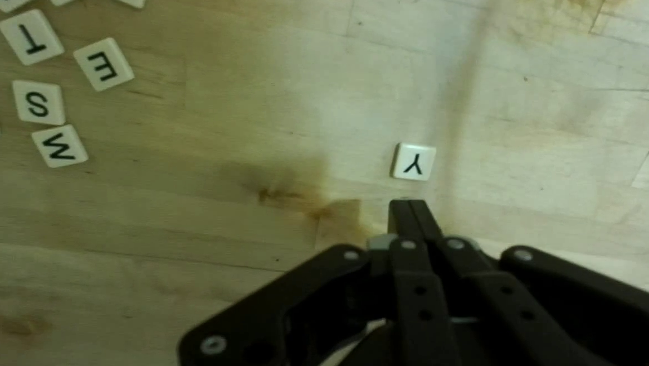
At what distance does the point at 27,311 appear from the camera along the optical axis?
249mm

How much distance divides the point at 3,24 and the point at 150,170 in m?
0.083

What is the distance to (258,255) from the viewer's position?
23.6cm

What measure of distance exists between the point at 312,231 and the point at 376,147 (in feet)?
0.196

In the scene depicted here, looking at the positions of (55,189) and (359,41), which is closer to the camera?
(359,41)

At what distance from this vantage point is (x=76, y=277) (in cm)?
23.9

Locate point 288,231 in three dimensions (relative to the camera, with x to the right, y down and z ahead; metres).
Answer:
(-0.020, 0.027, 0.229)

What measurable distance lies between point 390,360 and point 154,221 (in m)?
0.177

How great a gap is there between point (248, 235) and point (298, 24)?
115mm

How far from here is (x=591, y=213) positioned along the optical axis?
23.1 cm

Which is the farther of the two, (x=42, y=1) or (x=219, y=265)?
(x=219, y=265)

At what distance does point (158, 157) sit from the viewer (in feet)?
0.678

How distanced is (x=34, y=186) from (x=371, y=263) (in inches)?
7.33

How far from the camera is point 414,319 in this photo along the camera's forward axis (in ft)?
0.283

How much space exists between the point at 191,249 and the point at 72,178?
70 mm

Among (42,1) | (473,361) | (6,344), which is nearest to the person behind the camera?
(473,361)

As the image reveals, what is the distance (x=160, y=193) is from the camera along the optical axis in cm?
21.6

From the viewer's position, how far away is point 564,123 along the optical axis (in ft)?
0.674

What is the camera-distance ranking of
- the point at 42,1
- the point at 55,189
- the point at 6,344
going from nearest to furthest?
the point at 42,1, the point at 55,189, the point at 6,344

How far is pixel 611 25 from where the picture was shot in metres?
0.185

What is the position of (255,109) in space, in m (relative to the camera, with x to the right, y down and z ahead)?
(-0.033, -0.035, 0.197)

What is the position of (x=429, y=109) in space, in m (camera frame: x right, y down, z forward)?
(0.051, -0.036, 0.200)

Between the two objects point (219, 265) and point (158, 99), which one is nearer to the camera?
point (158, 99)
